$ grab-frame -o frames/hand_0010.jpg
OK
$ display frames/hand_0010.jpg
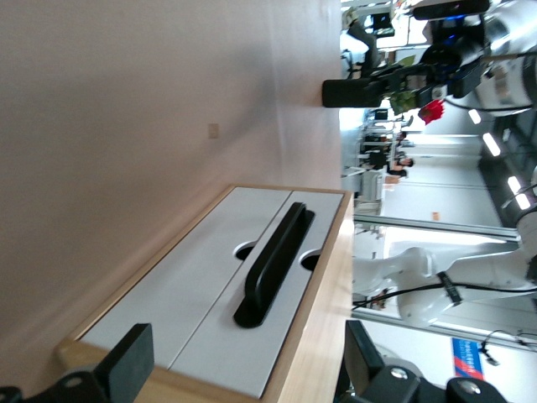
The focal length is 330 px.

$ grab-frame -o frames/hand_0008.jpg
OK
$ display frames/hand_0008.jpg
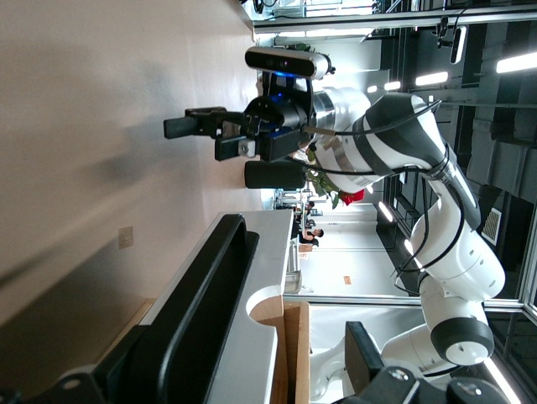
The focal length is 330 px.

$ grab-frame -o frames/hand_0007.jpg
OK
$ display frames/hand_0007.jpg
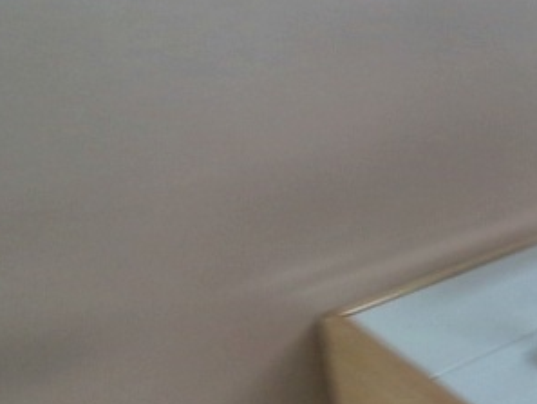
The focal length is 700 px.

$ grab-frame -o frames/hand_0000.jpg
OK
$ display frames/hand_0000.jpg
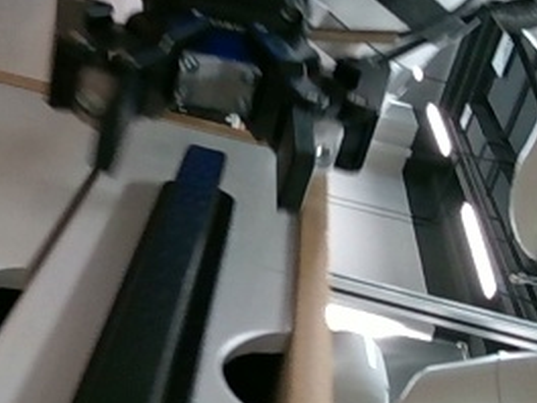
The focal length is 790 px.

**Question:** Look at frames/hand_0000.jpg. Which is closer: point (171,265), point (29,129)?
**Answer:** Point (171,265).

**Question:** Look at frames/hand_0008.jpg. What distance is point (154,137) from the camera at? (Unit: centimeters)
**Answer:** 44.7 cm.

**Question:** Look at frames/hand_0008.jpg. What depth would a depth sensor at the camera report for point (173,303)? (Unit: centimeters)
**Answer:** 15.5 cm.

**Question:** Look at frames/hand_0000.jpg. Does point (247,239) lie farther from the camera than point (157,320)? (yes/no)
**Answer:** Yes.

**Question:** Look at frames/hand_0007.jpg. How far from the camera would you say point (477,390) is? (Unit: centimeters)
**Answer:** 35.0 cm.

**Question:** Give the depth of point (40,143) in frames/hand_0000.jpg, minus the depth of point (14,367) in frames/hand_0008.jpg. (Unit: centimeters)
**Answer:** 8.7 cm.

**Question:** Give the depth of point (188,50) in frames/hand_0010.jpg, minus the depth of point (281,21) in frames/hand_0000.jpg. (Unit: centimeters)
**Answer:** 11.0 cm.

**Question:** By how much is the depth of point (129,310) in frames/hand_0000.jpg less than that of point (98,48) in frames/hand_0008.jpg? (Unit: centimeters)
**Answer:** 13.9 cm.

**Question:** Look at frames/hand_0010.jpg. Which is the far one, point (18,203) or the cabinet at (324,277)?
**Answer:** The cabinet at (324,277).

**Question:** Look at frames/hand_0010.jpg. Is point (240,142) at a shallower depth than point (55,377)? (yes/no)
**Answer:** No.

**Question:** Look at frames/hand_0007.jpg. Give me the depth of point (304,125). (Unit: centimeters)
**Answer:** 43.7 cm.

